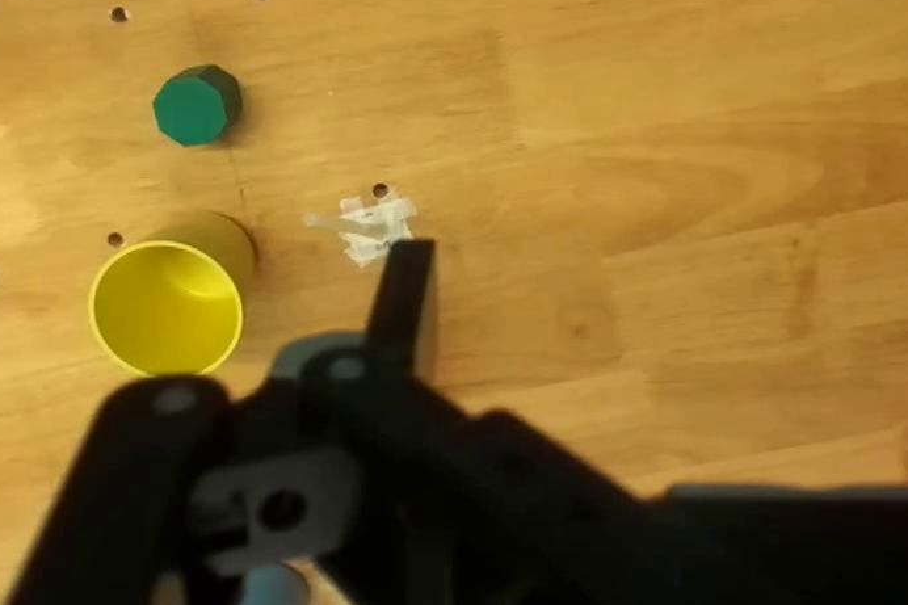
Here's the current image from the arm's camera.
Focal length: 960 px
- Does the width of the green block located at (200,101) fall short of 20 mm?
- no
- Relative to the photo, should the green block located at (200,101) be pushed down or up so it arrives at the yellow cup?
- down
- To get the yellow cup to the horizontal middle of the wrist-camera image, which way does it need to be moved sideways?
- right
